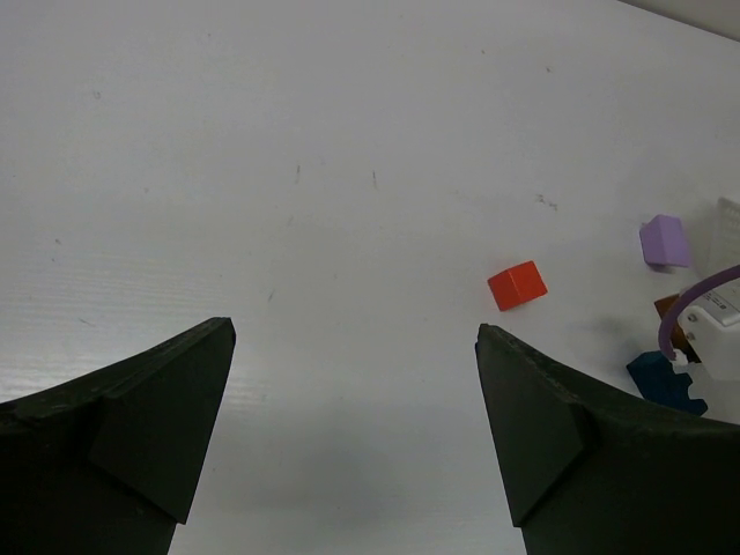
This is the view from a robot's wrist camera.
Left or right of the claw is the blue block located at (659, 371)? right
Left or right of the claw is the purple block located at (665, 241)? right
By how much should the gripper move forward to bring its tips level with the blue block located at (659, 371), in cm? 10.5
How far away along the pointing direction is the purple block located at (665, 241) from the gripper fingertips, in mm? 228
